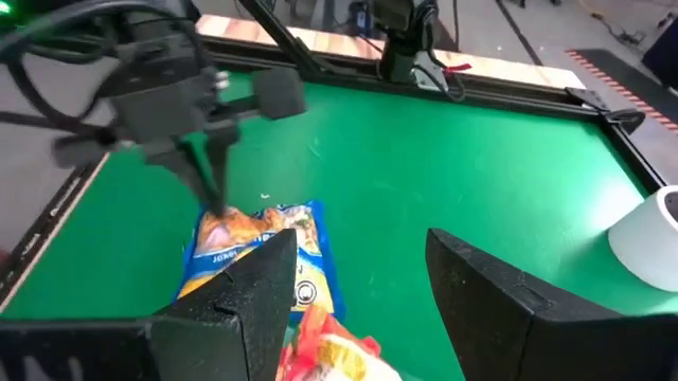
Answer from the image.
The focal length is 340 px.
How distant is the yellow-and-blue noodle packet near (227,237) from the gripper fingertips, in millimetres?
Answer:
The gap is 218 mm.
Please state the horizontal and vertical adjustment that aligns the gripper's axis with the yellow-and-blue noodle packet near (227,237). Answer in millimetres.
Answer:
It's 106 mm left and 90 mm down in the gripper's frame.
